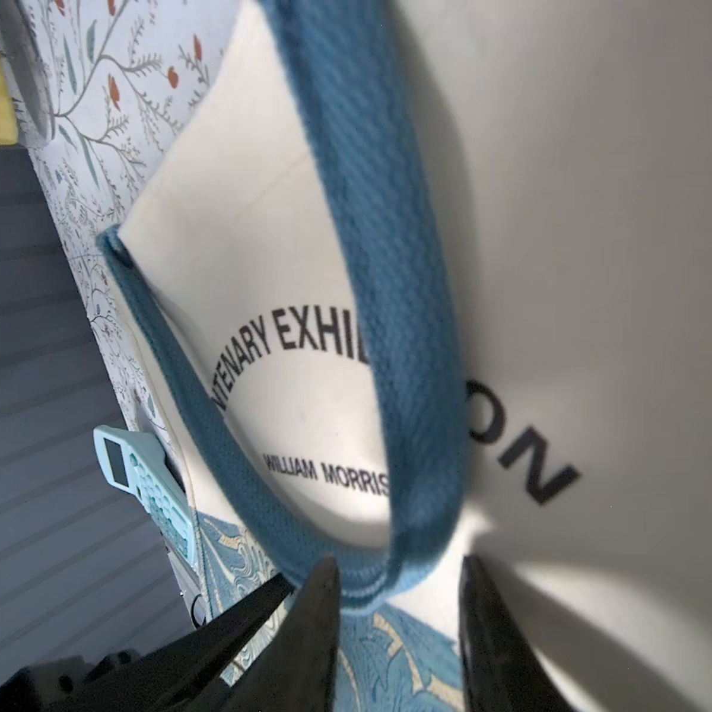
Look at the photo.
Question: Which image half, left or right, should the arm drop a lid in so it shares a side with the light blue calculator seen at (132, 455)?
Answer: left

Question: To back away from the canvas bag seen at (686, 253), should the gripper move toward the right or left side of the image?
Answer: left

